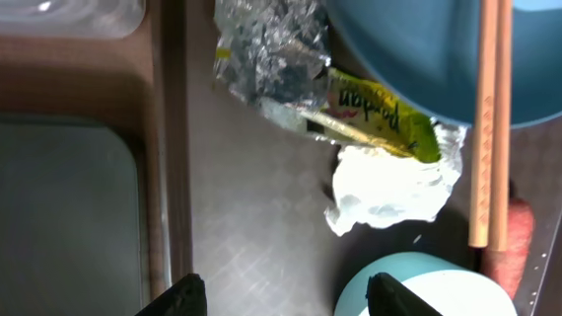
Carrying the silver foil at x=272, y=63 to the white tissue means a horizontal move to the right in the frame.
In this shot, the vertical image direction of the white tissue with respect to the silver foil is down.
